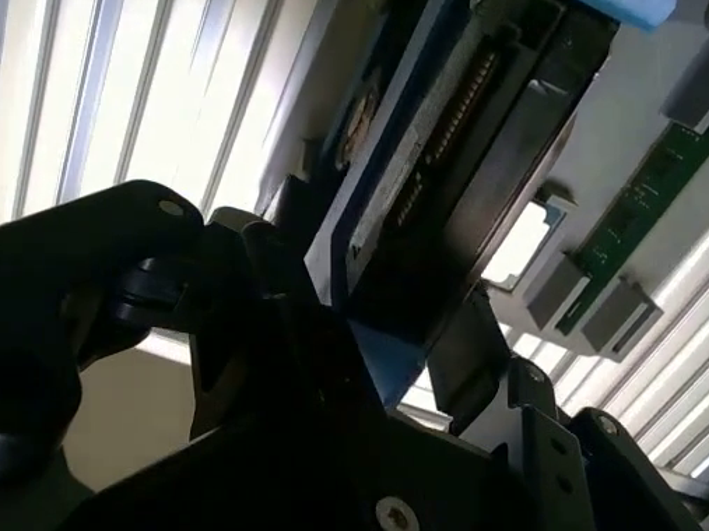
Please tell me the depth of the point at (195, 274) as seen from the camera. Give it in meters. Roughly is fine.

Looks like 0.10 meters.

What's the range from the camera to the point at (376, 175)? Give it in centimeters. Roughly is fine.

Roughly 13 centimeters from the viewpoint.

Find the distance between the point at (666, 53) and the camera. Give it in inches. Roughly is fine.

Roughly 9 inches from the viewpoint.

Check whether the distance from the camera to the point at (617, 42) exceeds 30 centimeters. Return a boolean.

false

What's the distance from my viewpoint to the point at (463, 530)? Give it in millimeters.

Roughly 75 millimeters from the viewpoint.

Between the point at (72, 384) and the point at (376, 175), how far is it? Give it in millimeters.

Best guess: 84 millimeters.

